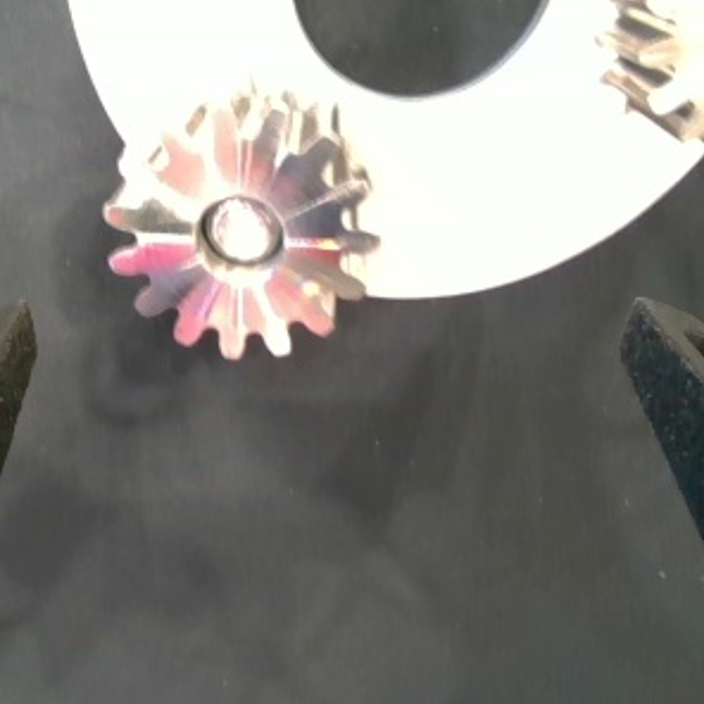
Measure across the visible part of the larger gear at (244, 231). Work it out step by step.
True span: about 4.5 cm
Edges: (140, 293), (354, 168)
Span in the image = sqrt((354 - 140)^2 + (293 - 168)^2) = 248 px
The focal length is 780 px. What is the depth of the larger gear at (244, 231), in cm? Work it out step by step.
Distance from the camera = focal length * true span / span in the image = 780 * 4.5 / 248 = 14.2 cm
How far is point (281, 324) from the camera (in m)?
0.15
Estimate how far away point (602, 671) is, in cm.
24.7
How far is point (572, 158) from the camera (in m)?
0.16
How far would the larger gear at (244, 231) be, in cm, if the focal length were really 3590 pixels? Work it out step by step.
Distance from the camera = focal length * true span / span in the image = 3590 * 4.5 / 248 = 65.1 cm
